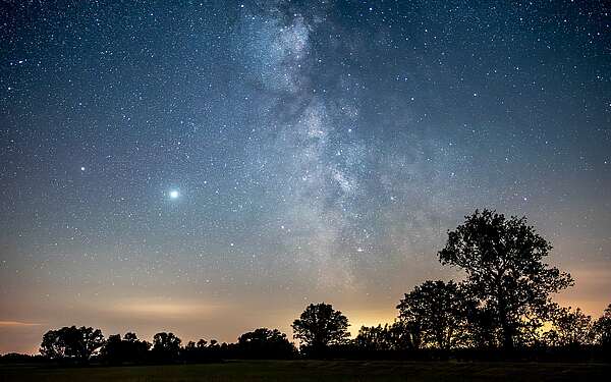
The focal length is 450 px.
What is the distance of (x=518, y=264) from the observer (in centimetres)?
4078

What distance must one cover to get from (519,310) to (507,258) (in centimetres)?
468

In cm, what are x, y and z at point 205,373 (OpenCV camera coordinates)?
(-1048, 1905, 4678)

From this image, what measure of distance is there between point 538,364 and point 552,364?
44.1 inches

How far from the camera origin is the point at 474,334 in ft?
137

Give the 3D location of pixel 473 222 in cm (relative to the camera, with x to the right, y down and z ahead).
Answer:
(1655, 312, 4422)

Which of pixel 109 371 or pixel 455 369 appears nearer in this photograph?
pixel 455 369

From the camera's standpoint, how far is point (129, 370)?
67.2 metres

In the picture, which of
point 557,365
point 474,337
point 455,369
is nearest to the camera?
point 557,365

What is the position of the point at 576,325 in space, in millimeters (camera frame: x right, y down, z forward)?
(39868, 19747, 65750)

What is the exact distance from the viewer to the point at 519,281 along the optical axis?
40250mm

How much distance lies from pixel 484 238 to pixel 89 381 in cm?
3788

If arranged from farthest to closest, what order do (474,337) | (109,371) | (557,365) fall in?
(109,371), (474,337), (557,365)

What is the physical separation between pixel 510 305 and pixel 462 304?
4.49 meters

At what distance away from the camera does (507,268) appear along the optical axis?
41.1m

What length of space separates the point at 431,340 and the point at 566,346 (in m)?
41.3

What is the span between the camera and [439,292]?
77625 mm

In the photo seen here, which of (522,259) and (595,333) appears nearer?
(522,259)

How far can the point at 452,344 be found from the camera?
163 feet

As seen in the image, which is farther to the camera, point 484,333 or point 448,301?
point 448,301

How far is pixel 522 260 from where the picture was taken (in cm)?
4084

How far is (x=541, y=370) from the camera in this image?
28422 millimetres

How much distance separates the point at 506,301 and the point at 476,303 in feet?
9.30
